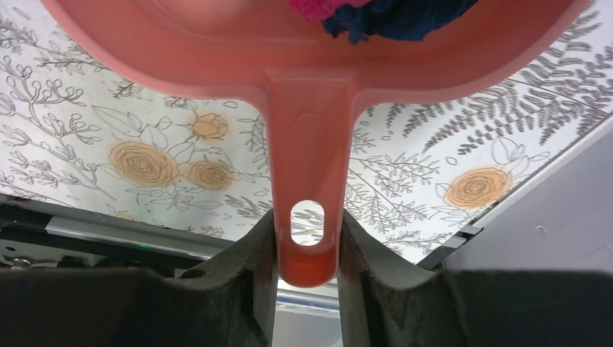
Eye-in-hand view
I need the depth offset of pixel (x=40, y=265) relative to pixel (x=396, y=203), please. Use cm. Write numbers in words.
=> Four centimetres
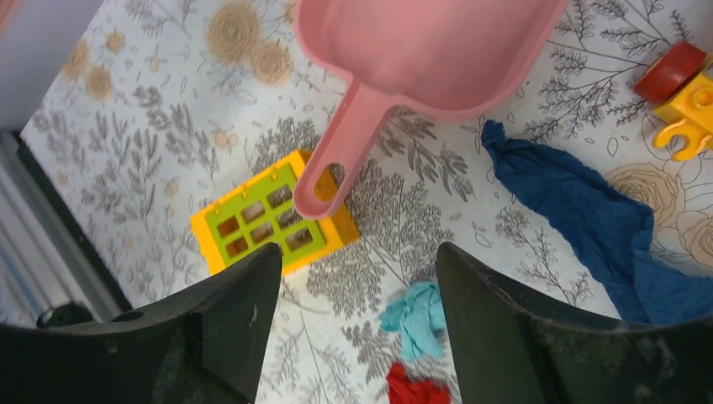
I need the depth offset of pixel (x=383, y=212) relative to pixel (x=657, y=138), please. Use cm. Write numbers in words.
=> Seven centimetres
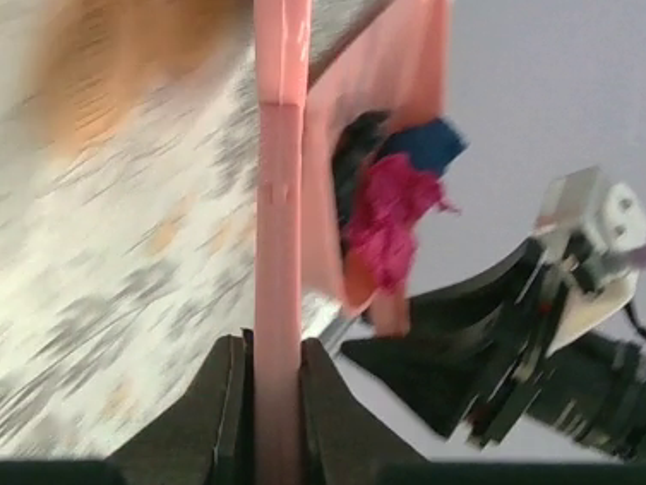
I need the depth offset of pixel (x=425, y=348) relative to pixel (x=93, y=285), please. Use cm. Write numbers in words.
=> Twenty centimetres
